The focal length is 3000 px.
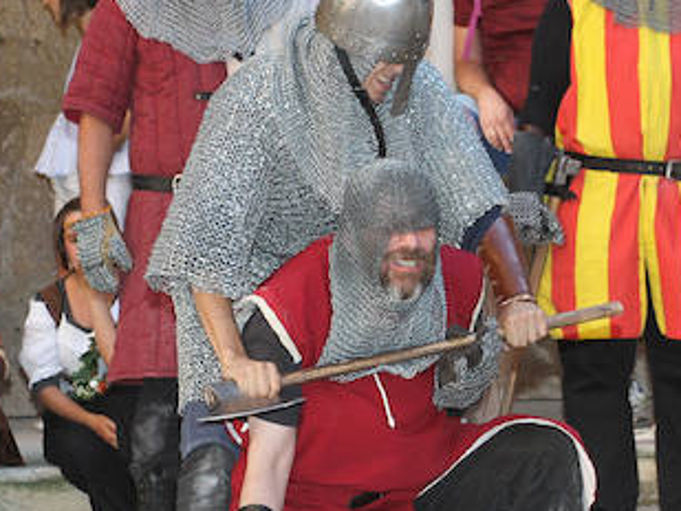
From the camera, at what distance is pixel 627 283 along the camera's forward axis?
6.61 m

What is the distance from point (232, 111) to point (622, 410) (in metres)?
1.80

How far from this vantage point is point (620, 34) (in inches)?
263

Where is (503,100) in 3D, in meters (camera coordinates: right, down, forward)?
(0.41, -0.39, 7.50)

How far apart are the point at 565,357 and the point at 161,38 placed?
120 cm

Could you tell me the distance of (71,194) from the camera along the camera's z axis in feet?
29.9

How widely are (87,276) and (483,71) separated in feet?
6.35

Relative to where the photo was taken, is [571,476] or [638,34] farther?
[638,34]

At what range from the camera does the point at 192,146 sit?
586 centimetres

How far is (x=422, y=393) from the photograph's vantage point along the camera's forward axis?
510cm

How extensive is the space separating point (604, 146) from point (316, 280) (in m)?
1.84

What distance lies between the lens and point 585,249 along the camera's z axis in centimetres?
669

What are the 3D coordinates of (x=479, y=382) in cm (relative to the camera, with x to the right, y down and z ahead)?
(24, 21, 509)

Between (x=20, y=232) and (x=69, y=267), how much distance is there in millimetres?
3001

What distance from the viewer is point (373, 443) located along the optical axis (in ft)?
16.6

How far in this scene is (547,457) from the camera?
5166mm

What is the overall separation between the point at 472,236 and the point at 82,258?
1034 mm

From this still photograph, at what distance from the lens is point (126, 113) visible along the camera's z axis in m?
6.72

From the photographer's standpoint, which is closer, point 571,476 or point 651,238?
point 571,476

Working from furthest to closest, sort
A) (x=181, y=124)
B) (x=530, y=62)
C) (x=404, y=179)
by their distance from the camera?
(x=530, y=62) → (x=181, y=124) → (x=404, y=179)

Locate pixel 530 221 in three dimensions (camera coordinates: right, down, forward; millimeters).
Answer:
(393, -71, 6221)

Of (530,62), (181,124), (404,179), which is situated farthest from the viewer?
(530,62)

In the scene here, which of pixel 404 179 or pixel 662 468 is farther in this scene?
pixel 662 468
